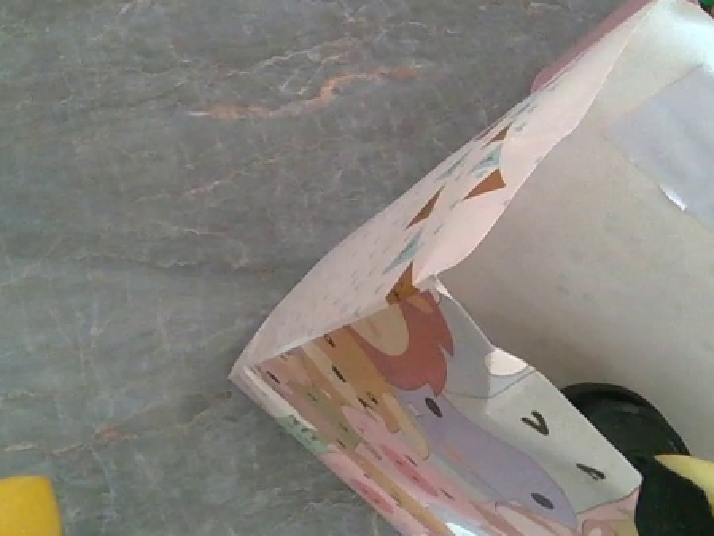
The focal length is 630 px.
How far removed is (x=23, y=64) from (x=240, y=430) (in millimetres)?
255

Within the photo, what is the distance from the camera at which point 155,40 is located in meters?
0.40

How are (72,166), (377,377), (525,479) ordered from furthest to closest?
(72,166) → (377,377) → (525,479)

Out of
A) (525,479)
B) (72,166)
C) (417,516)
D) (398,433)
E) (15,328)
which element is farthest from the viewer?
(72,166)

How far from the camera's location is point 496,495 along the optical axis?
0.18 m

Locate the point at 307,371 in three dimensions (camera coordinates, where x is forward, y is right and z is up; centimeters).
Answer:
(23.0, -1.8, -3.8)

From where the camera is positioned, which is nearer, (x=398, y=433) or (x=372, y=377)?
(x=372, y=377)

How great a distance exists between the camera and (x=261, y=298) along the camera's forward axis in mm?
384

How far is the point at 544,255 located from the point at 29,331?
270 millimetres

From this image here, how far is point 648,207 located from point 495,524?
0.12 m

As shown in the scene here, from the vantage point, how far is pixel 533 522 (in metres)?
0.17

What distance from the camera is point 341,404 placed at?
0.754 ft

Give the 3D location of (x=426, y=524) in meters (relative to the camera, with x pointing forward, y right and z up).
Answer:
(0.298, 0.033, -0.121)

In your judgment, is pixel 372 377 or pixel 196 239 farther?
pixel 196 239

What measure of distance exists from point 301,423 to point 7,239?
7.57 inches

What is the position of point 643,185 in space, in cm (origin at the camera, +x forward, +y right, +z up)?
(22.2, 10.1, 2.9)

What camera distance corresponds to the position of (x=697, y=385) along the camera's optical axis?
279 mm

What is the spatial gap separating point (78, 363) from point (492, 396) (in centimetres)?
27.4

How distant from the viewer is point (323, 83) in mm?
439

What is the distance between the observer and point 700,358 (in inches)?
10.55

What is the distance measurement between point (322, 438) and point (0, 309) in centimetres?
18.6

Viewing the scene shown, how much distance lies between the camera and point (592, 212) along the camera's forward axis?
0.809ft
